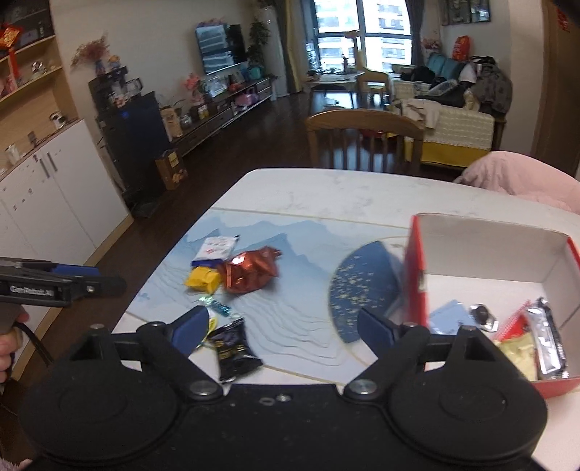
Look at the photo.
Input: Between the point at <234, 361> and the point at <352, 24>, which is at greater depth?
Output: the point at <352, 24>
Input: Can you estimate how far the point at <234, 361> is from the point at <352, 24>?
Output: roughly 5.07 metres
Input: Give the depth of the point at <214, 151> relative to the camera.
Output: roughly 2.76 metres
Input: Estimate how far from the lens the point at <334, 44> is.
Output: roughly 3.66 metres
